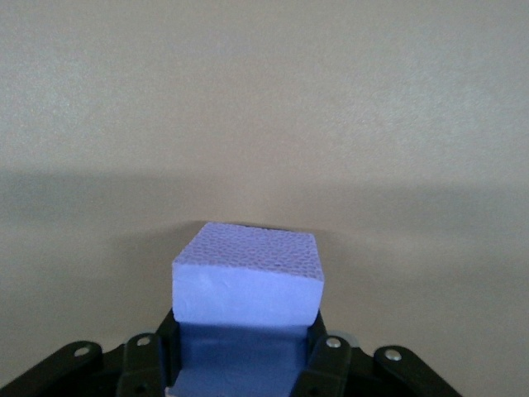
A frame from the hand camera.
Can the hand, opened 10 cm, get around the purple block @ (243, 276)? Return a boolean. true
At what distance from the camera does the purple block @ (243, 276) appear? around 12.6 cm
